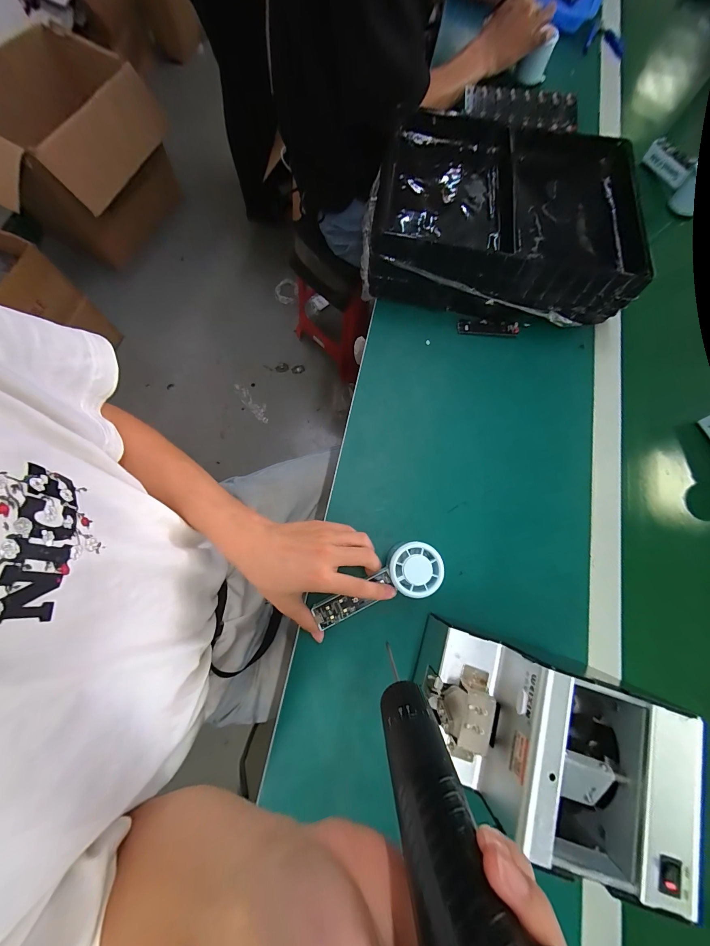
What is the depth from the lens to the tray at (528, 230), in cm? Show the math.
Edge pixels: (369, 234), (646, 234)
Actual size parallel to the image plane ~ 43.0 cm
Apparent size = 646 - 369 = 277 px
Focal length ~ 320 px
Distance from the camera = focal length * actual size / apparent size = 320 * 43.0 / 277 = 49.7 cm
